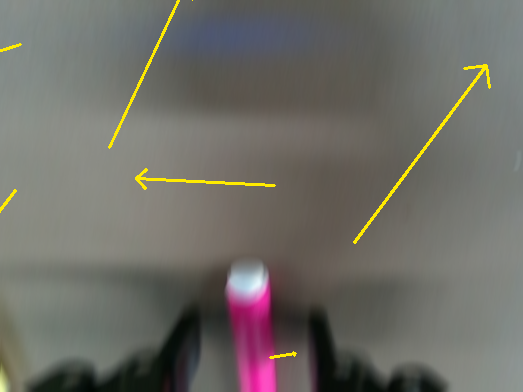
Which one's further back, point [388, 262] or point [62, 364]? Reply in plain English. Point [62, 364] is farther.
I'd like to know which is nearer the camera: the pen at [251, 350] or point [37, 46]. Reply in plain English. That's point [37, 46].
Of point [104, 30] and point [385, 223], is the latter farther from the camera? yes
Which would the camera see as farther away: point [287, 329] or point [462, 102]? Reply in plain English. Point [287, 329] is deeper.
